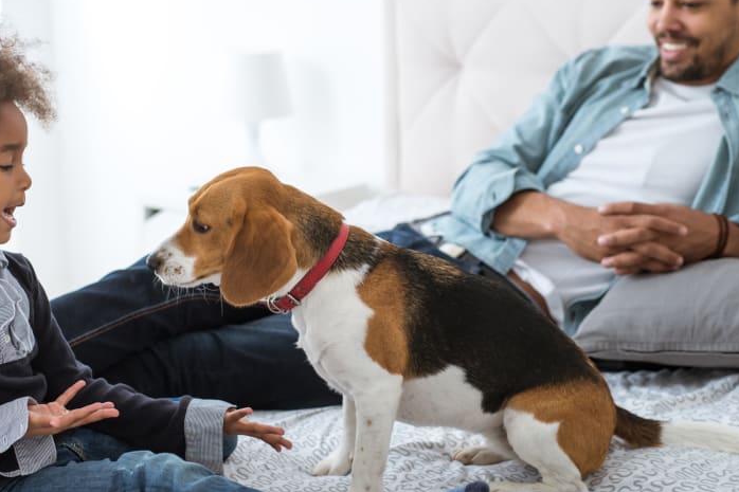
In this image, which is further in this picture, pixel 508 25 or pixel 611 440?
pixel 508 25

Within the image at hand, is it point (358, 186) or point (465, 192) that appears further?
point (358, 186)

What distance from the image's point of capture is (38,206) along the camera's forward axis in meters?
4.58

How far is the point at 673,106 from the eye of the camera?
2.71m

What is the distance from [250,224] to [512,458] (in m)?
0.62

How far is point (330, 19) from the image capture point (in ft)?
12.5

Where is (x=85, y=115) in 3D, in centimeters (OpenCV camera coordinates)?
(-110, -50, 460)

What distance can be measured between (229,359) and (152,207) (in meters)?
1.84

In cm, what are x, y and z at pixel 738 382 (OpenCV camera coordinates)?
(70, 26, 229)

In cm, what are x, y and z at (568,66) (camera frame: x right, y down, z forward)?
(47, -43, 287)

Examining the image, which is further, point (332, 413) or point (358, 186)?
point (358, 186)

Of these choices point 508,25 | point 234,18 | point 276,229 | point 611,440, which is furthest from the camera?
point 234,18

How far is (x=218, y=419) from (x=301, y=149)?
7.37 feet

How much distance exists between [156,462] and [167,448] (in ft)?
0.59

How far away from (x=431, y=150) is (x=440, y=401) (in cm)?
173

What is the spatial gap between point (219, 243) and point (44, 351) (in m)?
0.41

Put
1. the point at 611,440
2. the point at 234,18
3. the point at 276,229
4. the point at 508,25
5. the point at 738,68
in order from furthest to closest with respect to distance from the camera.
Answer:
the point at 234,18 → the point at 508,25 → the point at 738,68 → the point at 611,440 → the point at 276,229

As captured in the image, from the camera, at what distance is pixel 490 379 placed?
5.73 feet

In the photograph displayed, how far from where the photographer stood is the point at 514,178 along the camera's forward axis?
2.66 meters

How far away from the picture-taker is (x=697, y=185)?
2628 mm

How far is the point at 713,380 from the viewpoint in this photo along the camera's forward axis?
7.65ft

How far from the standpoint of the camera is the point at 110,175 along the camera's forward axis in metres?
4.57

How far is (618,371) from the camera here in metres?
2.44
